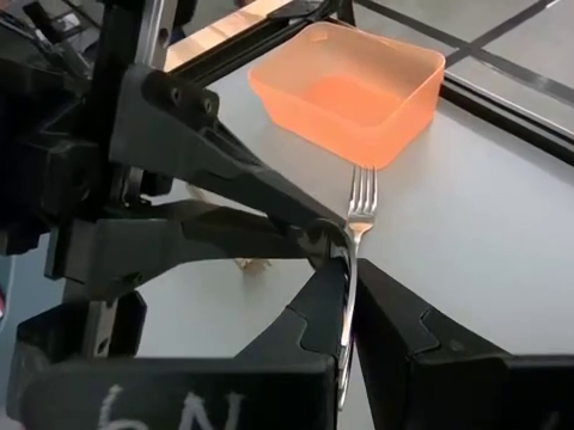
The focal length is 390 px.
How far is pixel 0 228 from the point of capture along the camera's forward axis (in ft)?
0.422

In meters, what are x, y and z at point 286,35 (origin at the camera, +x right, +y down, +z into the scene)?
(0.000, -0.266, 0.572)

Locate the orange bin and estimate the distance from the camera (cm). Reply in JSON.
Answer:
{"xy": [349, 88], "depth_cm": 47.6}

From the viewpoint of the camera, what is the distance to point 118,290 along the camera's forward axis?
13.6cm

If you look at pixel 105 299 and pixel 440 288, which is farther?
pixel 440 288

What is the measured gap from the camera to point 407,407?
6.4 cm

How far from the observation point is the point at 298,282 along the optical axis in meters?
0.341

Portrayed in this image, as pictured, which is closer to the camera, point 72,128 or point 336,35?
point 72,128

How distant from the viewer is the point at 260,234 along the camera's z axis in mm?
133

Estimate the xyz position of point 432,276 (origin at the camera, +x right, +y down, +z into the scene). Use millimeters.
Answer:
(119, 50, 310)

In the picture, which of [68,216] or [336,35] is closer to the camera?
[68,216]

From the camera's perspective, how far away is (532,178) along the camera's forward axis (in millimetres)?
335

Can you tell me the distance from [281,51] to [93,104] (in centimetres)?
35.8

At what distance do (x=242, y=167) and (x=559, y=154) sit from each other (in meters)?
0.339

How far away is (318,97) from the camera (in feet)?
1.588

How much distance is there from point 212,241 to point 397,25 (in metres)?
2.267

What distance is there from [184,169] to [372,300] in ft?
0.254

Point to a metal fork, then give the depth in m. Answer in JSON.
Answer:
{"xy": [358, 203], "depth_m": 0.368}

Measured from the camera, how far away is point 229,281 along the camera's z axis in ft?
1.185
